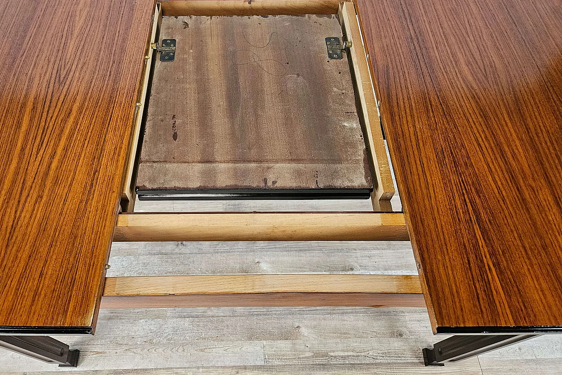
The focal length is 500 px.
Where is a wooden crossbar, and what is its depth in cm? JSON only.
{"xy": [259, 227], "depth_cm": 83.7}
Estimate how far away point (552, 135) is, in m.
0.82
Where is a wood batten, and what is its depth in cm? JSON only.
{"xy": [263, 292], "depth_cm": 79.8}
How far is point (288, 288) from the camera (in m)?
0.80
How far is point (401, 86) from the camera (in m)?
0.90
